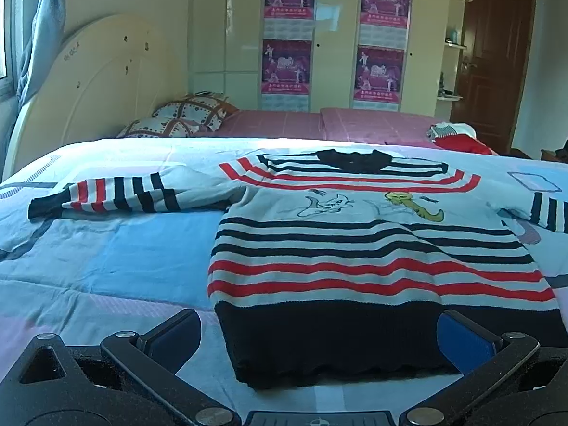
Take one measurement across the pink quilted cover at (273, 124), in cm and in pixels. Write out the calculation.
Real size ~ 57.8 cm
Opposite edges: (222, 123), (320, 125)
Size in the image = sqrt((320 - 222)**2 + (125 - 123)**2) = 98 px
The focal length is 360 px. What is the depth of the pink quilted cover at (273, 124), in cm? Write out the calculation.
Depth = focal length * real size / size in the image = 360 * 57.8 / 98 = 212.3 cm
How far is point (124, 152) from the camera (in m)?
0.703
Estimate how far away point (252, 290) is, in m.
0.377
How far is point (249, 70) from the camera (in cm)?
267.6
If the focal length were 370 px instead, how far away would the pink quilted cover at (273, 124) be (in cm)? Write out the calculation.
Depth = focal length * real size / size in the image = 370 * 57.8 / 98 = 218.2 cm
